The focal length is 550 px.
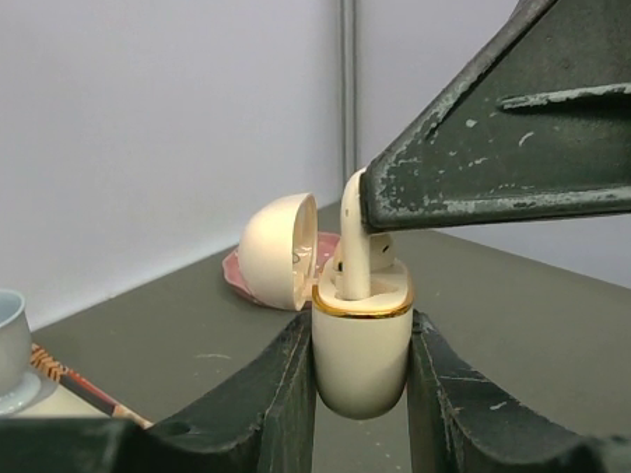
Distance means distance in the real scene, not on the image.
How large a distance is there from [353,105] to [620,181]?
895 millimetres

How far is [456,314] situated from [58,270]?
49.1cm

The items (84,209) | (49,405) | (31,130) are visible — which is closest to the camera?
(49,405)

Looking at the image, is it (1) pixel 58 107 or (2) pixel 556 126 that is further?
(1) pixel 58 107

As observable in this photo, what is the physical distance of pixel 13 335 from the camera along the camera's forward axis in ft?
1.656

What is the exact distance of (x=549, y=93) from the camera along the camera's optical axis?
11.4cm

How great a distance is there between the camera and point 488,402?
8.5 centimetres

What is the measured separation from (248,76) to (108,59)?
21.4 centimetres

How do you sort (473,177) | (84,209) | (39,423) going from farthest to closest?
(84,209) → (473,177) → (39,423)

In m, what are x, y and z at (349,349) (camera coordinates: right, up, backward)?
(0.007, -0.023, -0.111)

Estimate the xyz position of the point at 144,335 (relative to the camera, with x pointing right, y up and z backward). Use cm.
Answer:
(-19.4, -11.3, -63.7)

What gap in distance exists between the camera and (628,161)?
0.370 ft

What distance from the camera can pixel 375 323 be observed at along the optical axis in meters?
0.109

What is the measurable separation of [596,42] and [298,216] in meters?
0.075

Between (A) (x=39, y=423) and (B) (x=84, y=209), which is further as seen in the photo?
(B) (x=84, y=209)

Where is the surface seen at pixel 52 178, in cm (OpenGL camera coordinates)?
(-30.5, 6.7, -66.2)

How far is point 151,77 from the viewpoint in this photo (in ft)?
2.362

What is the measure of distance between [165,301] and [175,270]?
0.279ft

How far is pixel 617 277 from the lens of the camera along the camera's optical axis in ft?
2.435

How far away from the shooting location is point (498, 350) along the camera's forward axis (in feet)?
1.891

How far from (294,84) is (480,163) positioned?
82.2 centimetres

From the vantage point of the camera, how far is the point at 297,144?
936 millimetres
